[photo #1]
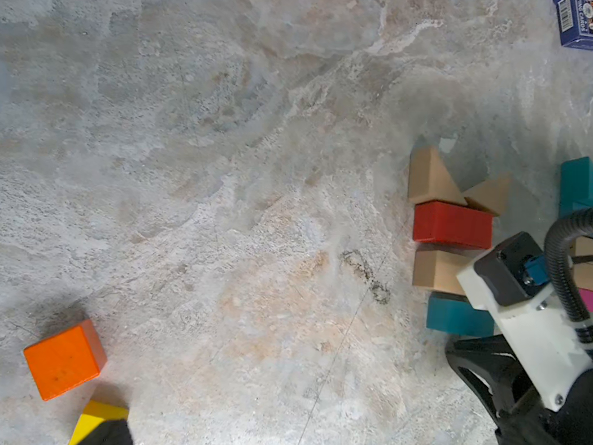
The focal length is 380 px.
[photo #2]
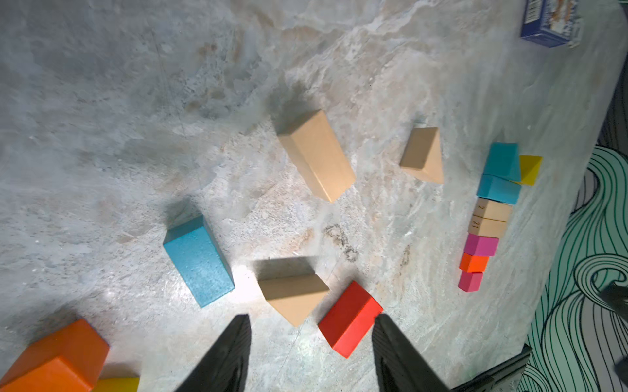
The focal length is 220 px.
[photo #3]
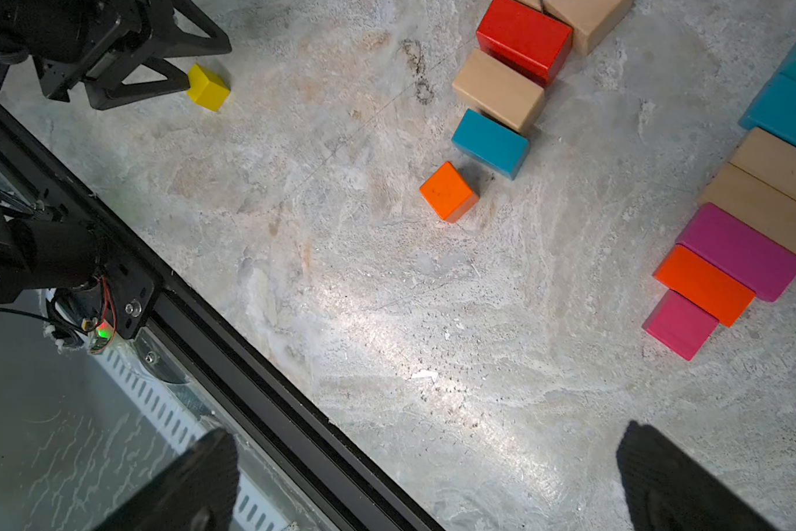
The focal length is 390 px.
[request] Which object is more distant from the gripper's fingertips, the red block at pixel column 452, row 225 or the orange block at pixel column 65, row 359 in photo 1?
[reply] the red block
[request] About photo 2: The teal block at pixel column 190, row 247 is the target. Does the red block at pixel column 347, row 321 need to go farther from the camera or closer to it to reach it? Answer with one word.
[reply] closer
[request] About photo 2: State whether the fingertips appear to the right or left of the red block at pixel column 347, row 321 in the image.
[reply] left
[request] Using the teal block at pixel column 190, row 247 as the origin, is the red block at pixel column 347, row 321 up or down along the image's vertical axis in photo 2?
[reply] down
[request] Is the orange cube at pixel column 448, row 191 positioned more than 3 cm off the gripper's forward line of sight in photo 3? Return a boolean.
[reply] false
